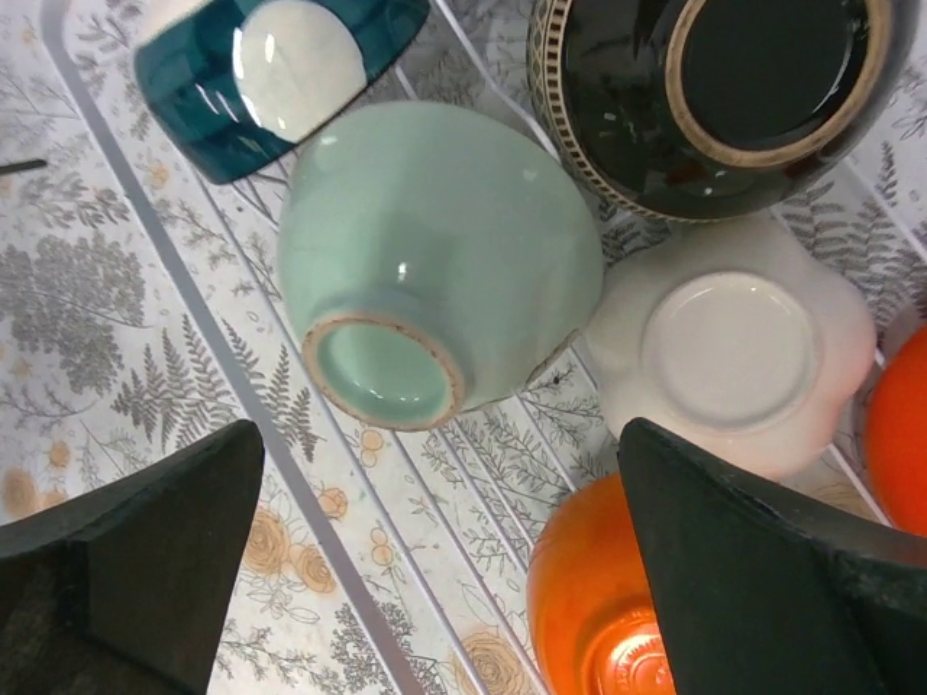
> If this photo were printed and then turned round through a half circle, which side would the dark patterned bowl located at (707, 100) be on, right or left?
left
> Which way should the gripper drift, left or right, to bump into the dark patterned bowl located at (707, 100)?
right
